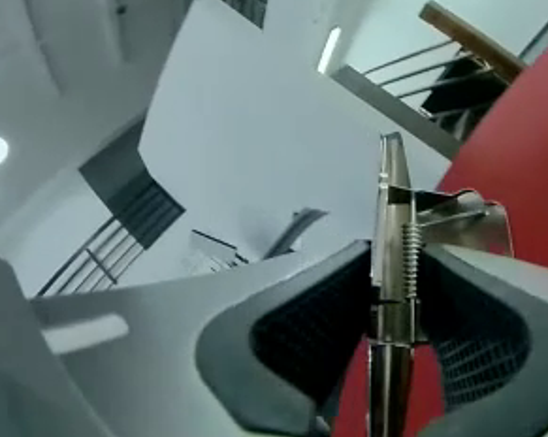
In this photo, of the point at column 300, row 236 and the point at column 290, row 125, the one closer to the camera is the point at column 300, row 236.
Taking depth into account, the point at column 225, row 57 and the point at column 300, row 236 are 3.0 feet apart.
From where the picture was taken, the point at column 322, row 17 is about 10.5 feet away.
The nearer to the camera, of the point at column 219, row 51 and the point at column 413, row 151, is the point at column 413, row 151.
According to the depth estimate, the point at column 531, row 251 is 0.8 feet from the camera.
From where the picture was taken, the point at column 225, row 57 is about 4.3 feet away.
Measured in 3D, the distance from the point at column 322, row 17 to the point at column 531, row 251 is 13.1 feet.
